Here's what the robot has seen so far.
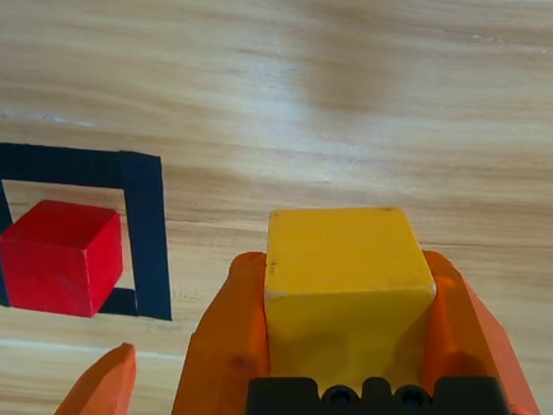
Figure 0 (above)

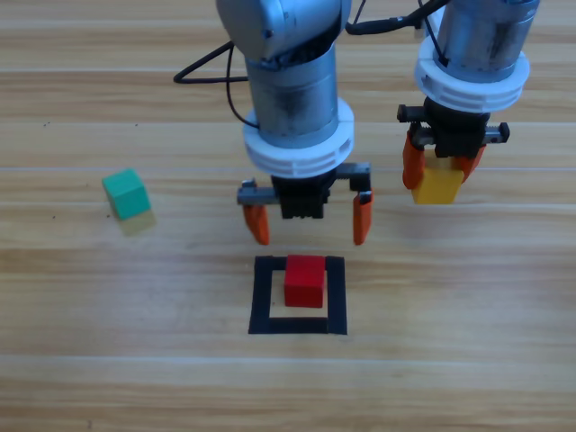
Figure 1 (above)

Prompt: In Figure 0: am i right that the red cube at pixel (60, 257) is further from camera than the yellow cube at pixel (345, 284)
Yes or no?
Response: yes

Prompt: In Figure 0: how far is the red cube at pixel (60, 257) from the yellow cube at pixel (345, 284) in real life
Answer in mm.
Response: 162 mm

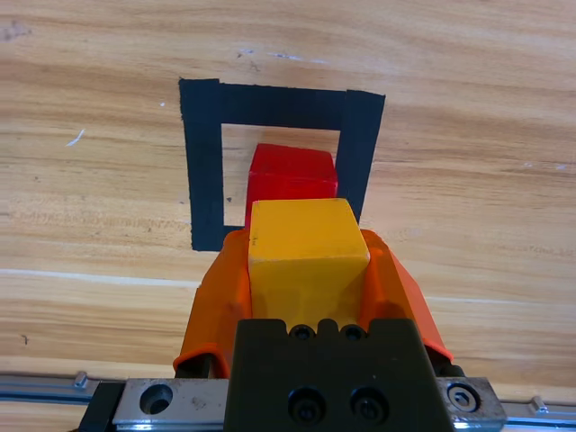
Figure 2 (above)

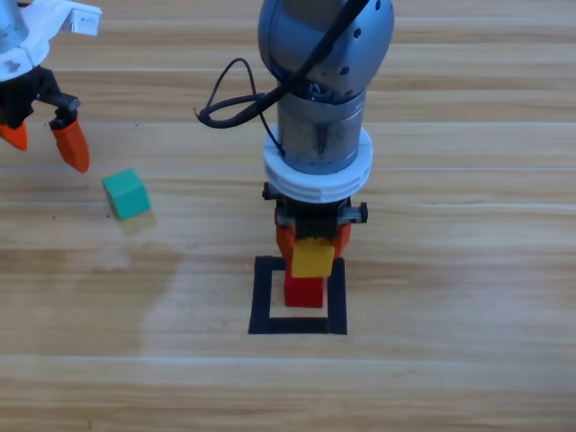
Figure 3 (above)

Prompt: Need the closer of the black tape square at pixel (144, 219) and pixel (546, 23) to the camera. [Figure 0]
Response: pixel (546, 23)

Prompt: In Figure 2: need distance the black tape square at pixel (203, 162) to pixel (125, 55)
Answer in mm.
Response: 63 mm

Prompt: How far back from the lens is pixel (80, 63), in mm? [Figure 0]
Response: 232 mm

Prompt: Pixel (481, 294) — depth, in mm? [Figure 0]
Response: 264 mm

